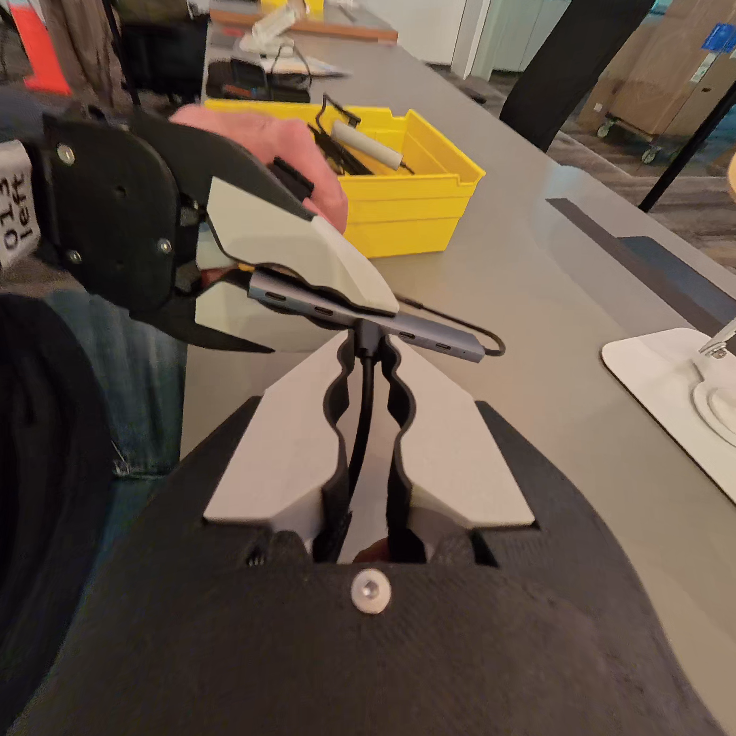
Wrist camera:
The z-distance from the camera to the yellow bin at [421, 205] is fourteen inches.
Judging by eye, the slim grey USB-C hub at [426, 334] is six inches from the camera.
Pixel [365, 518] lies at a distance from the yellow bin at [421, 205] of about thirteen inches.
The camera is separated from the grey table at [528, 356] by thirteen inches.
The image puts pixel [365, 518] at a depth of nine inches.
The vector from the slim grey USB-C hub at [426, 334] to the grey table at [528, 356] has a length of nine inches.
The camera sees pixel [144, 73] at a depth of sixty-three inches.
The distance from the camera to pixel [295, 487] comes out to three inches.
